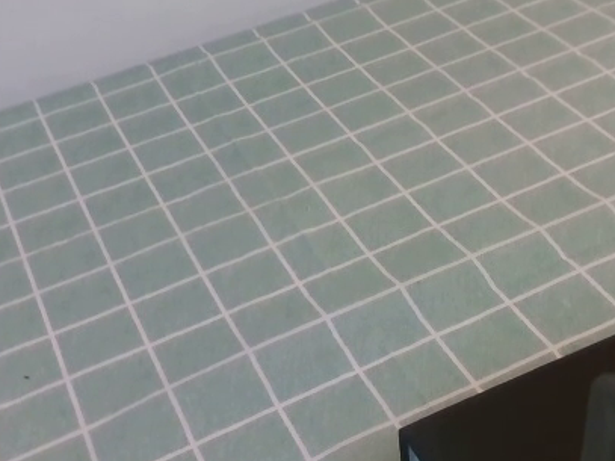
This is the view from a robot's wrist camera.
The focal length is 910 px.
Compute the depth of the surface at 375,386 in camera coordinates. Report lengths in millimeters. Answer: 490
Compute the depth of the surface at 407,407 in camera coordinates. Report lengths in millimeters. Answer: 476
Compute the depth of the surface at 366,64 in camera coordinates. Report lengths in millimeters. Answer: 750
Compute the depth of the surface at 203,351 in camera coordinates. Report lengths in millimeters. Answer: 528
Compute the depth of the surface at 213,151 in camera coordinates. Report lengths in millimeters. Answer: 683
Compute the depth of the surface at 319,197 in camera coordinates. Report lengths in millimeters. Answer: 623
